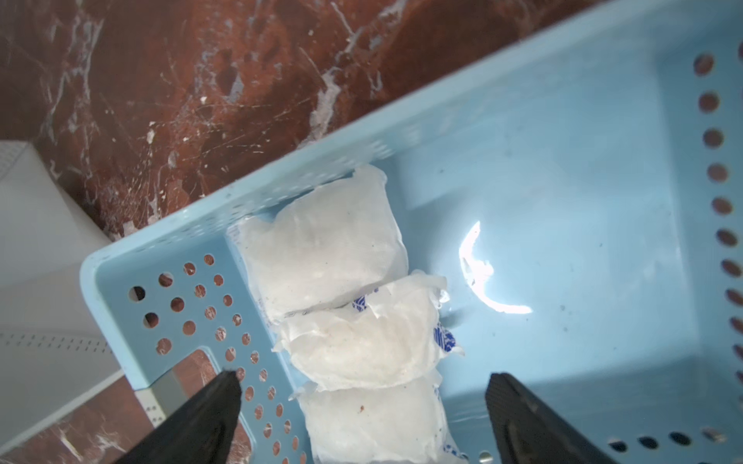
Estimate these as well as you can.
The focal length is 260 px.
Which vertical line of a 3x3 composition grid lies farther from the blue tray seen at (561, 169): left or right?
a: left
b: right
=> a
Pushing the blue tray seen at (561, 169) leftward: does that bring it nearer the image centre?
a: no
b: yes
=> b
